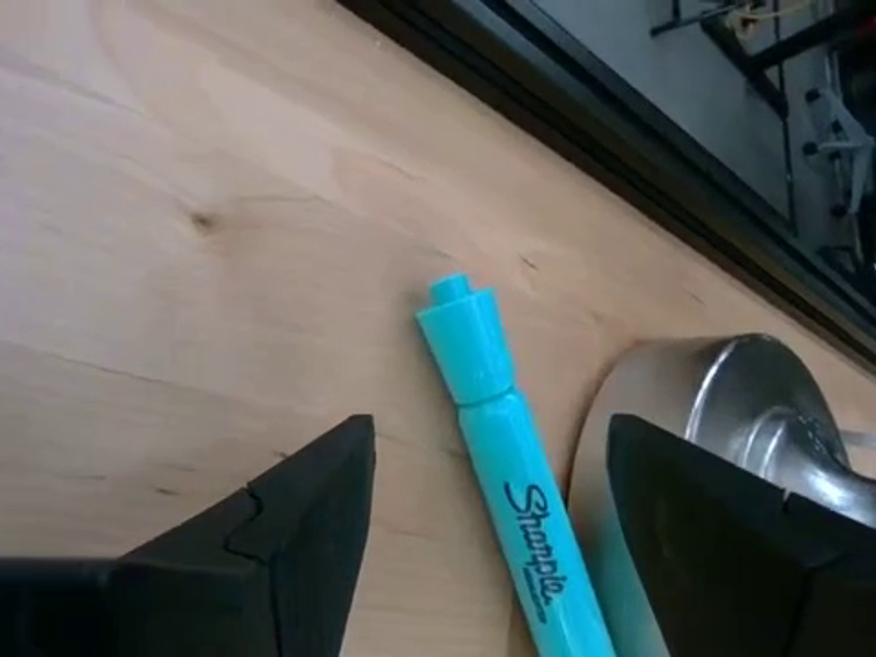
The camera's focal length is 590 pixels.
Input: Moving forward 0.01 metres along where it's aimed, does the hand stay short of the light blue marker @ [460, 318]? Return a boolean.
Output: True
